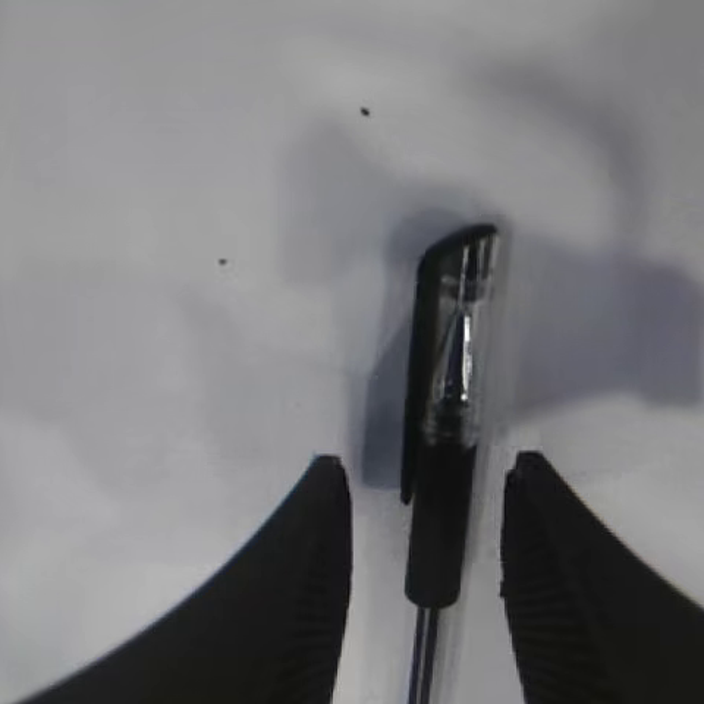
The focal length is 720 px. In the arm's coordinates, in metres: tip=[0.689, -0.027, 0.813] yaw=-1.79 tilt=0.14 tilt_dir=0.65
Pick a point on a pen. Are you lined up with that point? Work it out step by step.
Pen: at (449, 396)
Where the gripper would land: (423, 463)
Gap right in the picture ≈ 0.005 m
Gap up in the picture ≈ 0.011 m
Picture right, in the arm's axes = (cos(yaw), sin(yaw)) = (cos(-1.79), sin(-1.79)) = (-0.217, -0.976)
Picture up, in the arm's axes = (-sin(yaw), cos(yaw)) = (0.976, -0.217)
Move = gap right · picture right + gap up · picture up = 0.005 · (-0.217, -0.976) + 0.011 · (0.976, -0.217) = (0.010, -0.007) m
New position = tip + move = (0.689, -0.027) + (0.010, -0.007) = (0.699, -0.034) m
Length of the move = √(0.010² + (-0.007)²) = 0.012 m
Lined up (within 0.02 m)? 0.012 < 0.02, so yes
